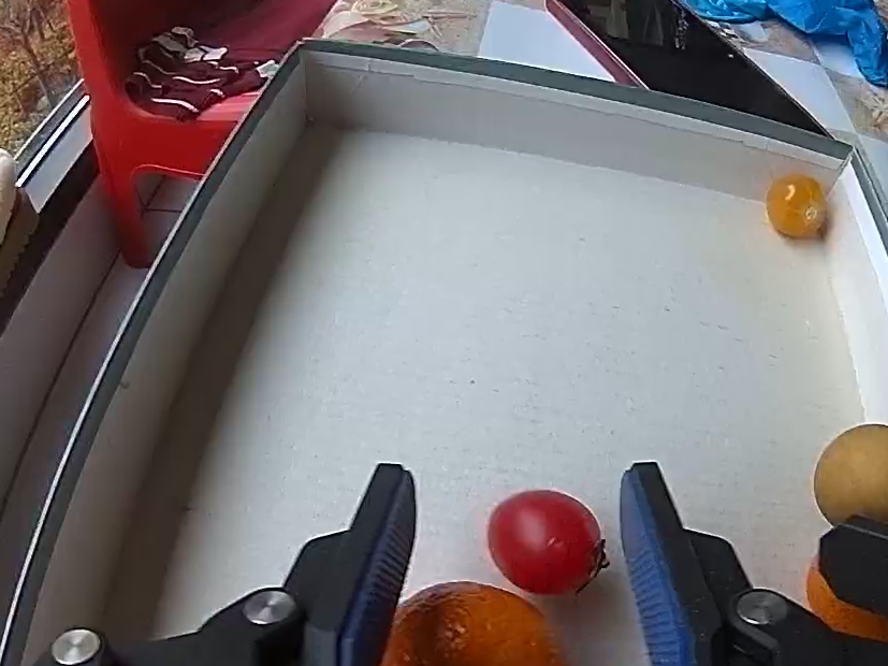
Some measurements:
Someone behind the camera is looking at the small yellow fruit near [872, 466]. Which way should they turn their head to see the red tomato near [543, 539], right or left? Left.
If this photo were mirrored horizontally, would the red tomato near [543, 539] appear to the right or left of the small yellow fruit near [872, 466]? Right.
